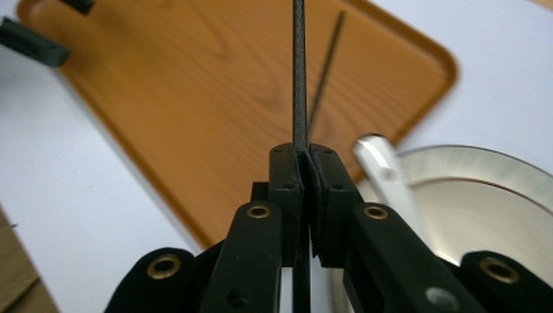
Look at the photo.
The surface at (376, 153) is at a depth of 131 millimetres.
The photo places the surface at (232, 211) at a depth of 209 millimetres.
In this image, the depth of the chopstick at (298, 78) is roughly 103 millimetres.
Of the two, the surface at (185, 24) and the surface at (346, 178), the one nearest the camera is the surface at (346, 178).
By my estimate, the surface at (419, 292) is 48 millimetres from the camera.
